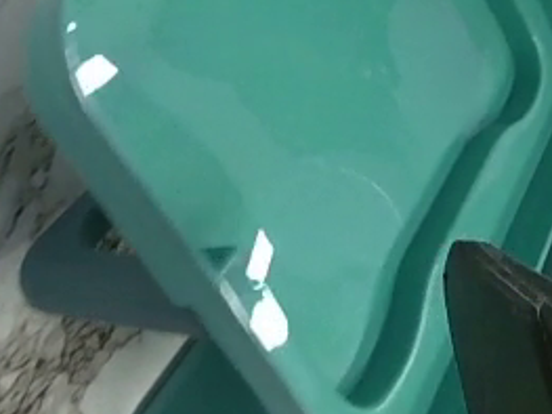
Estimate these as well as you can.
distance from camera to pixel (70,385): 26.5 centimetres
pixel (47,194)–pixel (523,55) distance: 18.6 centimetres
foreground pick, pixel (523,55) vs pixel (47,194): pixel (47,194)
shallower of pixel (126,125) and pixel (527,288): pixel (527,288)
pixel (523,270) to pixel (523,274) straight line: 0.3 centimetres
